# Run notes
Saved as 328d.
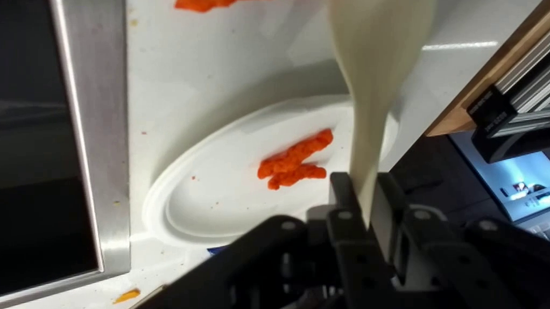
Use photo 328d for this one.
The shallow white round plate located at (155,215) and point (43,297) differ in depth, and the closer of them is the shallow white round plate located at (155,215).
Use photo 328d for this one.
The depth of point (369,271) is 0.092 m.
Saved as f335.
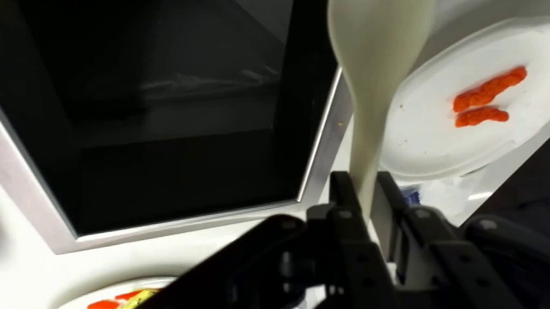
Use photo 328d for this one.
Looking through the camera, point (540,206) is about 1.774 m away.
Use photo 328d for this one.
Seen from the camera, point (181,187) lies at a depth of 0.202 m.
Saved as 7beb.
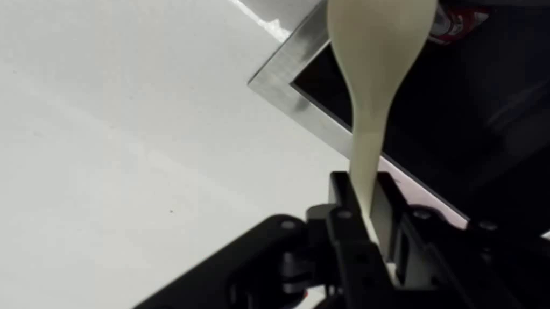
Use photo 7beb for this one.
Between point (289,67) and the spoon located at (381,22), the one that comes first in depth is the spoon located at (381,22).
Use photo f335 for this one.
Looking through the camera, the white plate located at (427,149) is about 0.280 m away.
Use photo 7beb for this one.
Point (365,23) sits 0.149 m from the camera.
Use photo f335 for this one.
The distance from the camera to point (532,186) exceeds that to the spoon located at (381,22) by 1.418 m.
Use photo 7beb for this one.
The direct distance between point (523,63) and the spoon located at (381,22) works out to 0.405 m.
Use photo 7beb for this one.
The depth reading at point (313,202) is 0.282 m.
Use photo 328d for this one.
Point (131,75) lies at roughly 0.134 m from the camera.
